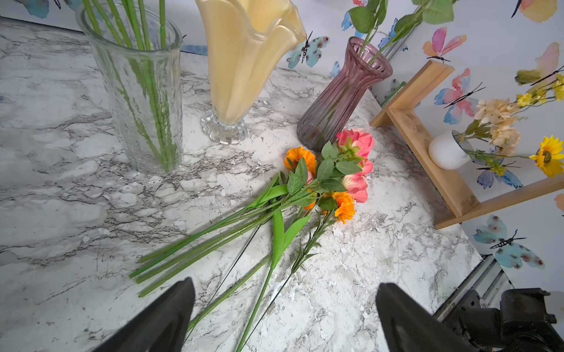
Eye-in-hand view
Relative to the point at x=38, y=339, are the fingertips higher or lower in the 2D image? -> In the 2D image, the fingertips appear higher than the point at x=38, y=339.
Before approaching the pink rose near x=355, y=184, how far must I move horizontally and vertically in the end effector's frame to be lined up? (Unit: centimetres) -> Shift 13.9 centimetres right and 9.5 centimetres down.
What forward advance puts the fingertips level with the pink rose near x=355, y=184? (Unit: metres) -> 0.280 metres from the fingertips.
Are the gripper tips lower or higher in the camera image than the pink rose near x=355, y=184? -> The gripper tips are lower in the camera image.
